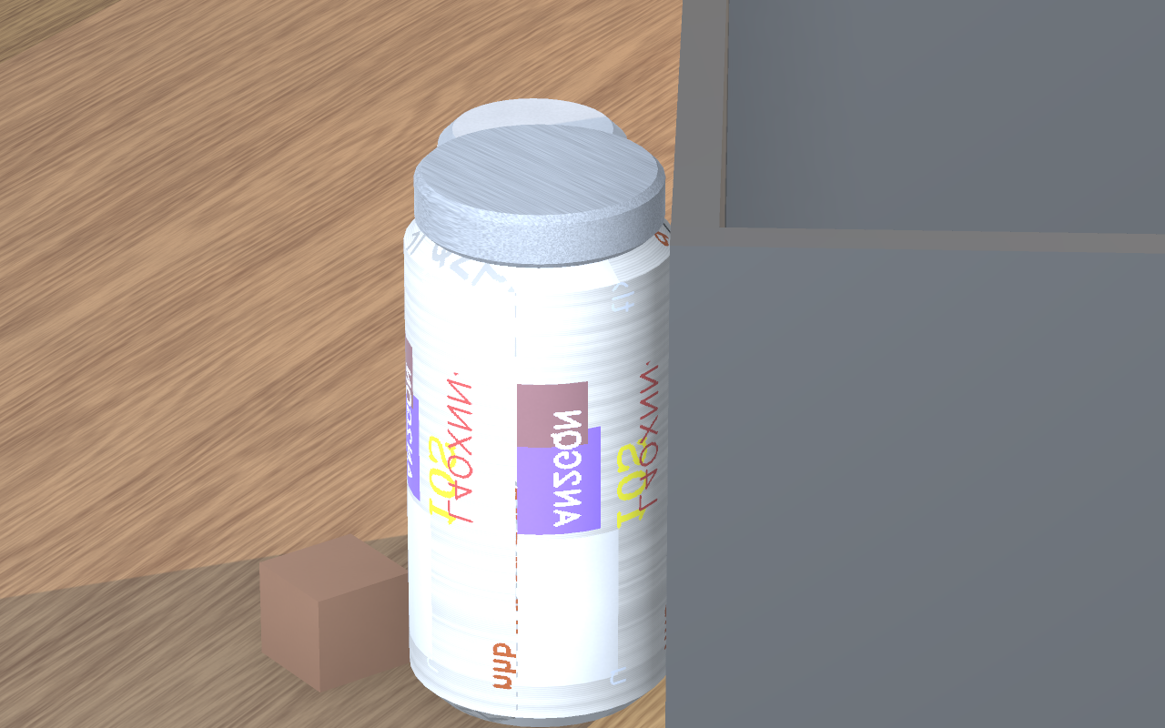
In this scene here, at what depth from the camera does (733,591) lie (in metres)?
1.203

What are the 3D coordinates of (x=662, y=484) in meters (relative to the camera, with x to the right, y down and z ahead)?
(0.021, 0.032, 1.408)

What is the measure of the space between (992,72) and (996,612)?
290mm

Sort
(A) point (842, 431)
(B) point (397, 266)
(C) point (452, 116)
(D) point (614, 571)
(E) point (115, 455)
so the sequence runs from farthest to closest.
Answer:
1. (C) point (452, 116)
2. (B) point (397, 266)
3. (E) point (115, 455)
4. (D) point (614, 571)
5. (A) point (842, 431)

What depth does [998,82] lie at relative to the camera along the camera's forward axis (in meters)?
1.458

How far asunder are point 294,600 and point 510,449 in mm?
93

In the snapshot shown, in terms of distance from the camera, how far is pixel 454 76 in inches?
73.17

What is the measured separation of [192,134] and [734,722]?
0.637 metres

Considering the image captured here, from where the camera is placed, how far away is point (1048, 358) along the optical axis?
117.6 cm

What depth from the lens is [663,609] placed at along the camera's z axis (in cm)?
142.6

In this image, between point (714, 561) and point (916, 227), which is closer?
point (714, 561)

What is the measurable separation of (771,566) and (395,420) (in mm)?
413

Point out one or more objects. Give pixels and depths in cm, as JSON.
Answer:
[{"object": "jar", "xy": [537, 423], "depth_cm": 137.7}]

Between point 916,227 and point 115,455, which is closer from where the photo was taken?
point 916,227

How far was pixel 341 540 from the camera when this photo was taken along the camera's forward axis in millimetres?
1462

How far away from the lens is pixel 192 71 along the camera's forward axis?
1863 millimetres

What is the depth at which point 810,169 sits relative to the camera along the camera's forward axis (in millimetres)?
1471

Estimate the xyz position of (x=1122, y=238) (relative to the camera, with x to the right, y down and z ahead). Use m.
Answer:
(0.121, -0.028, 1.171)
